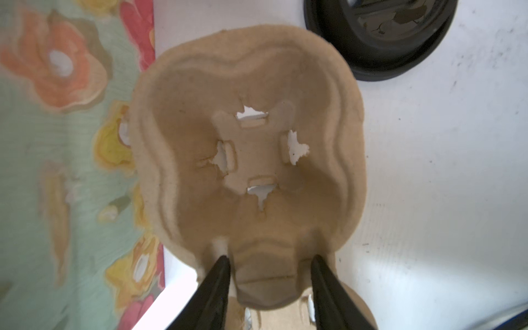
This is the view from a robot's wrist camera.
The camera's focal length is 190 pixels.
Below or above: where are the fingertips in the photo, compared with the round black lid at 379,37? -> below
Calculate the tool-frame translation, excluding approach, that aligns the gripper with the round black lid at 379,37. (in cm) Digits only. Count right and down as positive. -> 6.3, -9.8
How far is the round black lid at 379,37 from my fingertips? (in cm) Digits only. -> 13.1
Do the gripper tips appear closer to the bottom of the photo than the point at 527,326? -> no
